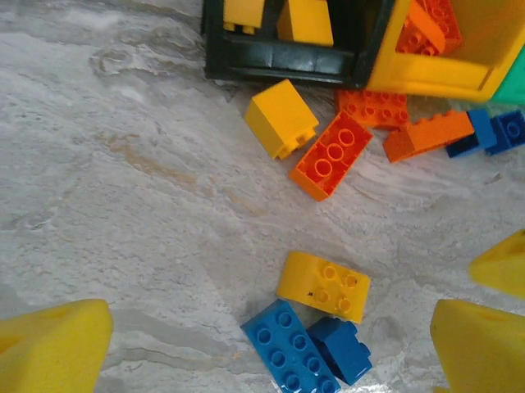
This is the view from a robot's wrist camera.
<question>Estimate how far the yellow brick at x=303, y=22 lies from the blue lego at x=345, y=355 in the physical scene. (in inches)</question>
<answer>about 9.0 in</answer>
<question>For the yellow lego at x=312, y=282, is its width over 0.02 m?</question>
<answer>yes</answer>
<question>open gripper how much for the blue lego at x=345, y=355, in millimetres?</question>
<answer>about 23 mm</answer>
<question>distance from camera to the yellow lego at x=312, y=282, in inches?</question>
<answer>about 8.2 in</answer>
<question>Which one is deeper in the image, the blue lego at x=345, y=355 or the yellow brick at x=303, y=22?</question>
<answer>the yellow brick</answer>
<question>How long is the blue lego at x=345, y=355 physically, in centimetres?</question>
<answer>about 4.1 cm</answer>
